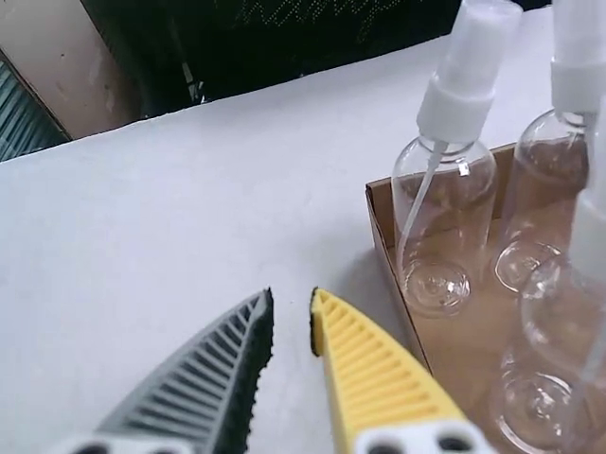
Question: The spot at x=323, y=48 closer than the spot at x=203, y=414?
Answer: No

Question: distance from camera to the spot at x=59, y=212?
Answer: 347mm

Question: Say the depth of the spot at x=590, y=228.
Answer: 92mm

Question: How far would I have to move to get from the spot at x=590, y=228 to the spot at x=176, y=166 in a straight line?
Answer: 315mm

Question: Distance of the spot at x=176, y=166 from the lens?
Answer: 354mm

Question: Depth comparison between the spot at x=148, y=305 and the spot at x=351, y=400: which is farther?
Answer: The spot at x=148, y=305

